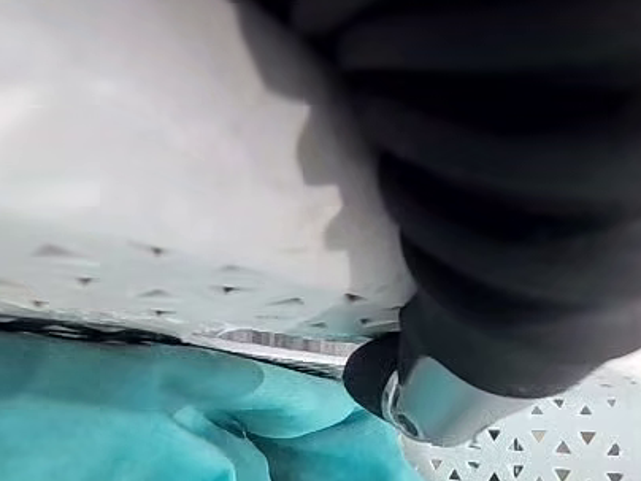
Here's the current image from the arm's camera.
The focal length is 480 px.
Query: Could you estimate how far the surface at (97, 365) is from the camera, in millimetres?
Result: 102
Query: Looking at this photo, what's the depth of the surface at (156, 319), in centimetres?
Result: 9.8
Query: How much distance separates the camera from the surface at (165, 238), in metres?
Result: 0.061
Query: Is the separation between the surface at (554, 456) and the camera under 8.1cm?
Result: No
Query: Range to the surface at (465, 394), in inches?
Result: 3.4
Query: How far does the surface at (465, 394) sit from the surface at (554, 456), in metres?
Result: 0.131
